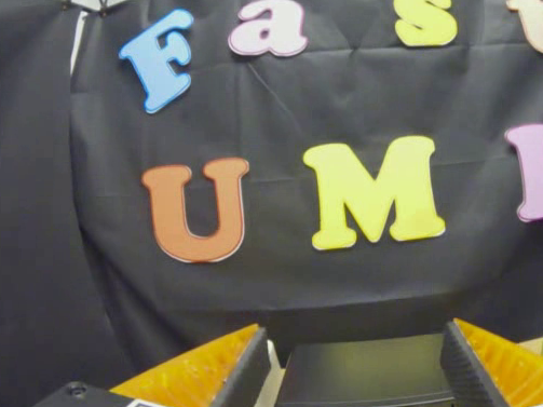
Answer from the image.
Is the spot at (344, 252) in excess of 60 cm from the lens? Yes.
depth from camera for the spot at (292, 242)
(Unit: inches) 35.0 in.
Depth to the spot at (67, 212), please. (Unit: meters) 0.922 m.
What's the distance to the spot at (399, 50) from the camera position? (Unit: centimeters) 85.3 cm.
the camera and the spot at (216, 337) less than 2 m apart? Yes.
